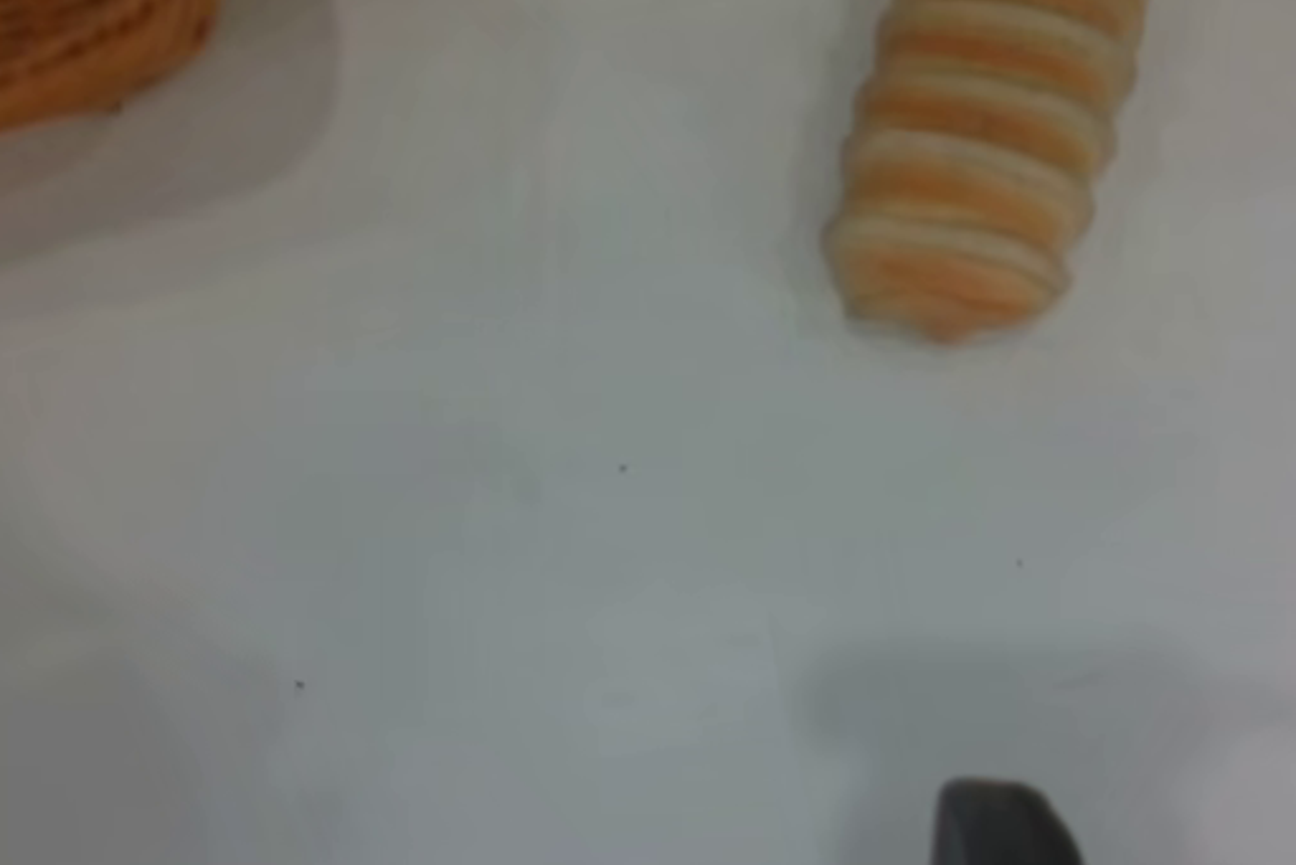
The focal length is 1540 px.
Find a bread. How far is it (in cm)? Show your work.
Location: (982, 143)
Endpoints: (877, 60), (1112, 133)
Apparent span = √((1112 - 877)² + (133 - 60)²) = 246 px
Physical span ≈ 6.1 cm
Distance from the camera = focal length × physical span / apparent span = 1540 × 6.1 / 246 = 38.2 cm
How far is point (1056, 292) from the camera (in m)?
0.382
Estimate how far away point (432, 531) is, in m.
0.418
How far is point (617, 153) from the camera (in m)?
0.425
